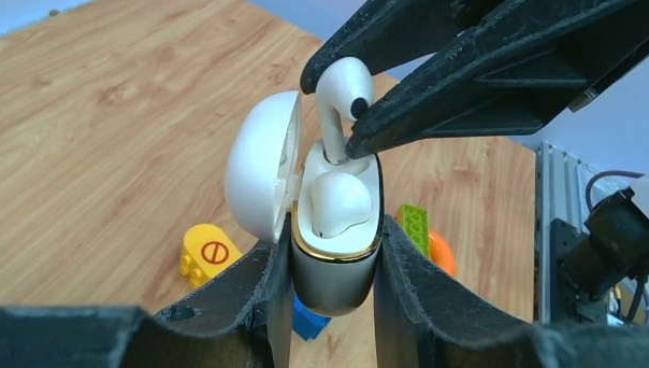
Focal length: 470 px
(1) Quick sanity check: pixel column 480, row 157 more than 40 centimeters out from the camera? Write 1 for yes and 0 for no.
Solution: 1
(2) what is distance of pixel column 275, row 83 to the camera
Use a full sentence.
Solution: Relative to the camera, pixel column 275, row 83 sits at a depth of 67 centimeters.
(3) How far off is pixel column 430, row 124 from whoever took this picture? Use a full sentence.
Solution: Looking through the camera, pixel column 430, row 124 is about 13 centimeters away.
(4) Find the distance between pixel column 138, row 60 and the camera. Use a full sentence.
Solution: Measured from the camera, pixel column 138, row 60 is 61 centimeters away.
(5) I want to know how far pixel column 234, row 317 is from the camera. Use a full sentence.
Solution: The distance from the camera to pixel column 234, row 317 comes out to 7 centimeters.
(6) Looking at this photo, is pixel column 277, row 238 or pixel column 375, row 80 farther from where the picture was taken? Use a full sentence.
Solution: When pixel column 277, row 238 and pixel column 375, row 80 are compared by camera distance, the farther is pixel column 375, row 80.
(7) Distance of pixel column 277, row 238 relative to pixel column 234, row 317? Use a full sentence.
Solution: In the real scene, pixel column 234, row 317 and pixel column 277, row 238 are separated by 4 centimeters, point to point.
